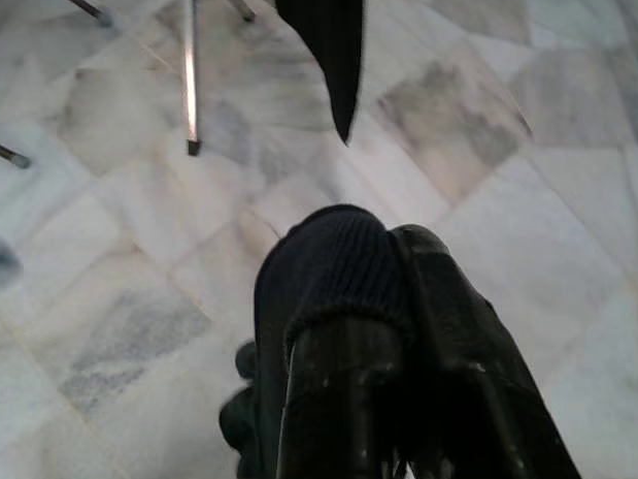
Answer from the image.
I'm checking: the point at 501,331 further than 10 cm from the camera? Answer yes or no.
no
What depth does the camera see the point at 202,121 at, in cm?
Approximately 94.6 cm.
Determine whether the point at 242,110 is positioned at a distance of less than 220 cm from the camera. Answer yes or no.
yes
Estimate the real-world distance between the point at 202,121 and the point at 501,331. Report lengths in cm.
Looks like 97.2 cm.
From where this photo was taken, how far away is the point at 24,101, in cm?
Its depth is about 95.4 cm.
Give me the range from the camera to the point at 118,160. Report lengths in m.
Maybe 0.895 m.
